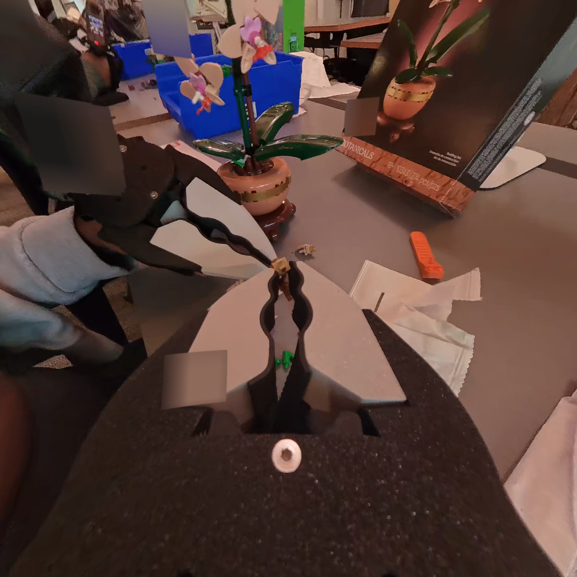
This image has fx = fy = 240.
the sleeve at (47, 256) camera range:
22.7 centimeters
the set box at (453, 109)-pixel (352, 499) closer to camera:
Pixel (352, 499)
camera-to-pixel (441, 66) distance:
24.9 centimeters
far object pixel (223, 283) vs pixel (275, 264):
Pixel (223, 283)
